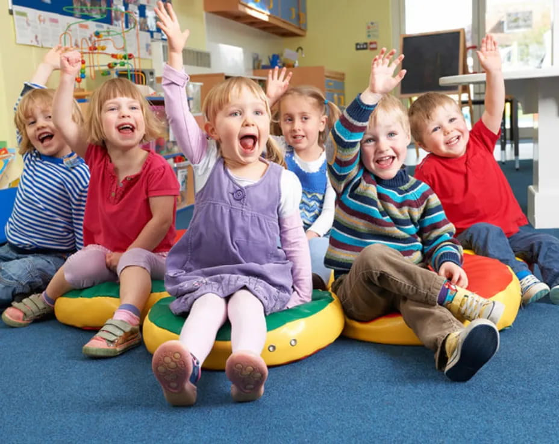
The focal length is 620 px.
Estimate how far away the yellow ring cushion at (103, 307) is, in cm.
174.3
